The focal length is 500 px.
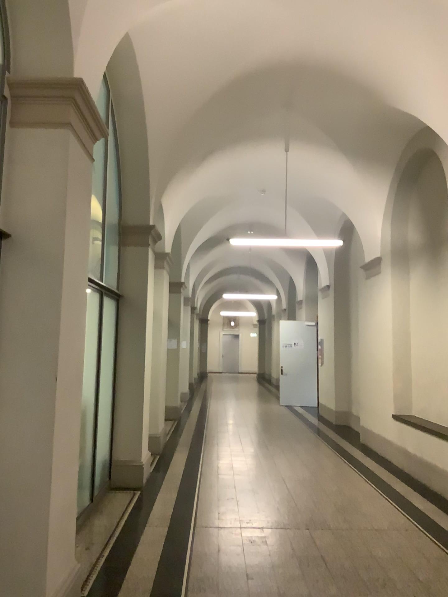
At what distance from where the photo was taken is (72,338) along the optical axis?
2746 mm

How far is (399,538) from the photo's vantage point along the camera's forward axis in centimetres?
417

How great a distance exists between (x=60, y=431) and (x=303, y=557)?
2231mm

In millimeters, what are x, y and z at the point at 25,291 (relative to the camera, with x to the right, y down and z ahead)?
(-1061, -3, 2684)

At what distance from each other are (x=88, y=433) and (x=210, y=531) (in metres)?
1.41

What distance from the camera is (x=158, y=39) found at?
4613 millimetres

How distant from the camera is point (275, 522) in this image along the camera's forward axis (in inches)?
175

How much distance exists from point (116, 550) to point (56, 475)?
5.18ft

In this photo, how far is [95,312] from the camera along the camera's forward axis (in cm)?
486

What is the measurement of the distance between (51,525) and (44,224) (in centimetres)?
158

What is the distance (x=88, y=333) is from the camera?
477 centimetres

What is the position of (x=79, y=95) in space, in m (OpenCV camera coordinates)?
(-0.82, -1.13, 2.86)

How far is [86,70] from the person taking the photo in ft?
9.51

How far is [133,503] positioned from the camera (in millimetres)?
4793

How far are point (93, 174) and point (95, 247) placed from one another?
146 cm

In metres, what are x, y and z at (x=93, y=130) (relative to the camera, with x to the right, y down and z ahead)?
(-0.80, -1.00, 3.08)

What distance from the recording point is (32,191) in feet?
8.95
